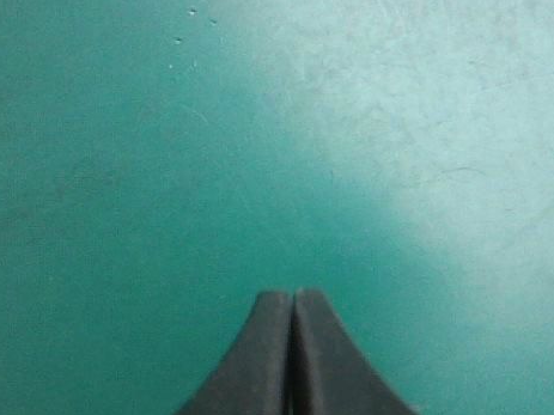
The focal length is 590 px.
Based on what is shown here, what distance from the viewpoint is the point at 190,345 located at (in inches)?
9.85

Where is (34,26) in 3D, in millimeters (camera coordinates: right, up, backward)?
(-106, 79, -259)

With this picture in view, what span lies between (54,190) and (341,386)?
0.207 m

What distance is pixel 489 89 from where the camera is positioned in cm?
23.1

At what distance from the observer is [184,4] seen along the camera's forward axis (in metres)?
0.249

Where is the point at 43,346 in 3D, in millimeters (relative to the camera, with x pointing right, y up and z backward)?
(-99, -59, -260)

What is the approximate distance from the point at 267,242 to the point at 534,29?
13.5 cm

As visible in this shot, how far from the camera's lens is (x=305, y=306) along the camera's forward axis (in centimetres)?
10.8

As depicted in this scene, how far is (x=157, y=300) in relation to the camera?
25.2cm

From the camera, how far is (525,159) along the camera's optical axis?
0.752 feet

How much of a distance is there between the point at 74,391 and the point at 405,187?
0.534 feet

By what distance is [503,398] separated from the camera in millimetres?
232

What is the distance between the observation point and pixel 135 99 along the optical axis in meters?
0.253

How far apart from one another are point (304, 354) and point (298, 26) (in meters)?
0.178

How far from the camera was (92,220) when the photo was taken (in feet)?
0.840

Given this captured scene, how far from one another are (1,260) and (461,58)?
0.693ft

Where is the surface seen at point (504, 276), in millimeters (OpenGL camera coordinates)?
(89, -27, -231)

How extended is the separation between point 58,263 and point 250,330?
183mm
